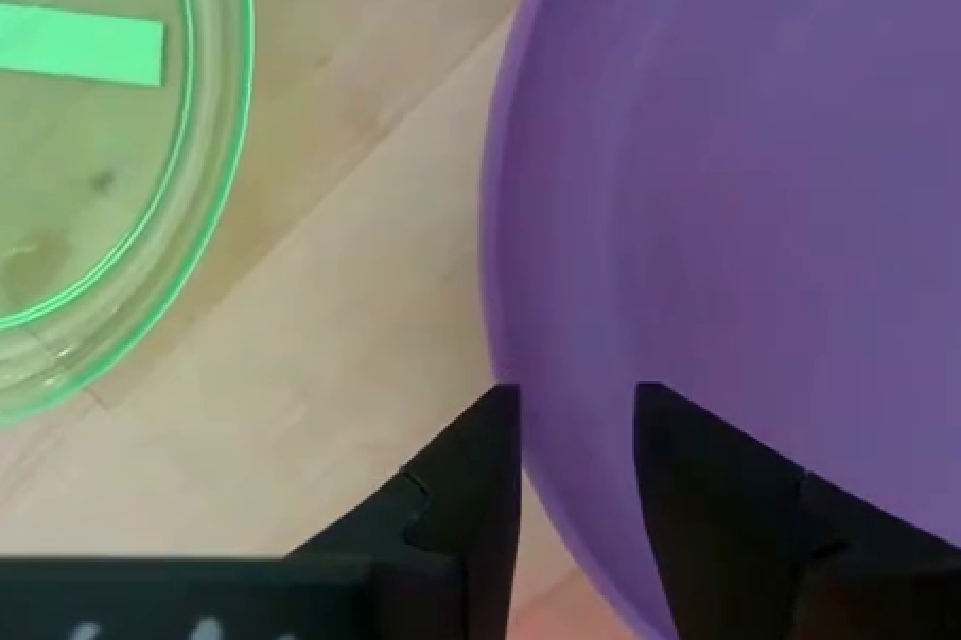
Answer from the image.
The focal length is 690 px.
Within 4.4 cm, is the end effector aimed at the purple plate located at (832, 221)? (yes/no)
Answer:
no
how far ahead along the gripper direction is the purple plate located at (832, 221)
I need it in centimetres. No need to be exact.
Answer:
3 cm from the fingertips.
